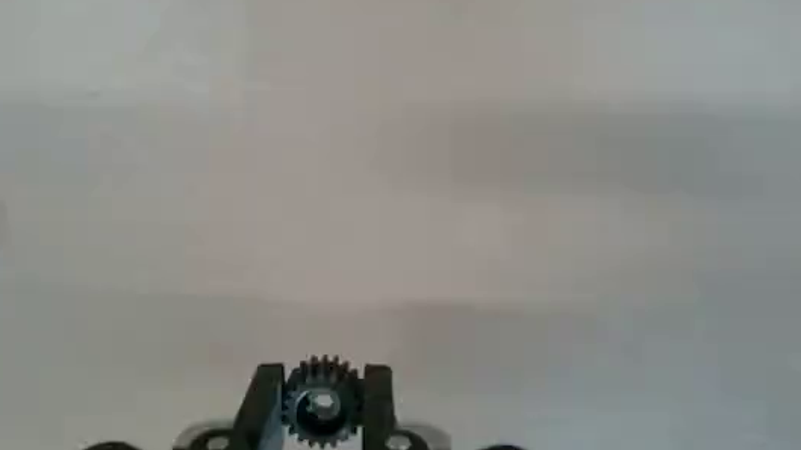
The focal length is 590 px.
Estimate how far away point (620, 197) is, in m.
0.21
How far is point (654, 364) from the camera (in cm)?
22.3
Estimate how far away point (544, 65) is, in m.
0.21
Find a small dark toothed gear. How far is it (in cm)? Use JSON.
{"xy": [321, 390], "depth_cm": 14.7}
